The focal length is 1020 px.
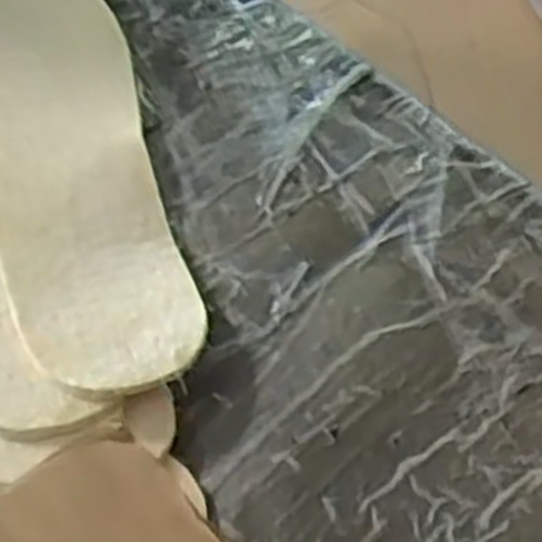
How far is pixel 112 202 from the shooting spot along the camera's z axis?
1.326 feet

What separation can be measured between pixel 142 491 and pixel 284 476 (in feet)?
0.424

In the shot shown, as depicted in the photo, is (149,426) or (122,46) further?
(122,46)

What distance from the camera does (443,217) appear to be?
0.405 m

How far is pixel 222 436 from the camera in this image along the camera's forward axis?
367mm

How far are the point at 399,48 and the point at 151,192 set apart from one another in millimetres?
1251

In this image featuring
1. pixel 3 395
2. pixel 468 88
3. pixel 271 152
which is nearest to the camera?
pixel 3 395

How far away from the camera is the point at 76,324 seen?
1.195 feet

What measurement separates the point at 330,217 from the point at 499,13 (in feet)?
4.464

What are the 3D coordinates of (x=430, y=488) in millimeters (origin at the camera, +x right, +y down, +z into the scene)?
(56, 76, 350)

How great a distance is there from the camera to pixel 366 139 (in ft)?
1.402

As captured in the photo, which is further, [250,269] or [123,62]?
[123,62]

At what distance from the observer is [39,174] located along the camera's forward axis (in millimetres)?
407

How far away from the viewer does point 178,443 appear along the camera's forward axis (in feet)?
1.197

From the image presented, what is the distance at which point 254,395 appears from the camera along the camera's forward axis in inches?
14.74

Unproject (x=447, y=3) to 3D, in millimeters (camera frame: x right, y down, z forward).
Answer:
(281, -423, 1649)

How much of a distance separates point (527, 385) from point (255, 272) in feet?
0.369

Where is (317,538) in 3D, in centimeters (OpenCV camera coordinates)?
(1.6, 9.2, 34.4)

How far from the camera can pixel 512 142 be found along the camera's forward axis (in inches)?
64.31

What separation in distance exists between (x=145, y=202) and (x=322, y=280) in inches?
3.00

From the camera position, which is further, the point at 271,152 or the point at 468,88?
the point at 468,88

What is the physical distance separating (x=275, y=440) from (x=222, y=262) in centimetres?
7.9

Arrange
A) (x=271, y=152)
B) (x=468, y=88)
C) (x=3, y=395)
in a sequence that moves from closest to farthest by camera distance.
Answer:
(x=3, y=395), (x=271, y=152), (x=468, y=88)
